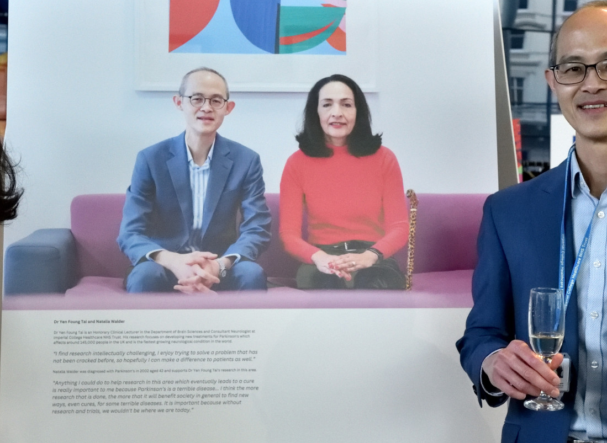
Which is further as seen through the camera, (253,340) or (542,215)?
(253,340)

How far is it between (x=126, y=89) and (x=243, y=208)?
44 cm

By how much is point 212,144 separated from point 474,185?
72 centimetres

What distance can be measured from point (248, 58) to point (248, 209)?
1.33ft

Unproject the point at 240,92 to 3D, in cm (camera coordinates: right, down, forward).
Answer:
(-17, -34, 237)

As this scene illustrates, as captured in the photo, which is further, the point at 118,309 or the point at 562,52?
the point at 118,309

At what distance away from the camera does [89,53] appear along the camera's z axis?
2.32m

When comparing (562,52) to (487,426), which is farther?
(487,426)

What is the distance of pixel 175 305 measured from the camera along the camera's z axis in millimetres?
2240

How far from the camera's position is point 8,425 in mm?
2147

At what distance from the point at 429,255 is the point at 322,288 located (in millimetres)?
313

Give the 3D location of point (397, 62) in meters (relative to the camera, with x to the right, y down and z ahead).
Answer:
(0.25, -0.43, 2.45)

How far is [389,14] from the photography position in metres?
2.47

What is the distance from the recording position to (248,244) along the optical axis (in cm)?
231

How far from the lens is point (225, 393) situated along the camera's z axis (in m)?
2.23

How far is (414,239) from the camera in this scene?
2.40 m

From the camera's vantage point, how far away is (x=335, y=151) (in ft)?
7.82

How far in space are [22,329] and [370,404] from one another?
2.99 ft

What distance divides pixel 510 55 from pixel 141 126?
5.94 m

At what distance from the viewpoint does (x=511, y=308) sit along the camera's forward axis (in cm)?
199

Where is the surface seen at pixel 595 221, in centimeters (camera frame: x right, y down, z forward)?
(59, 0, 184)
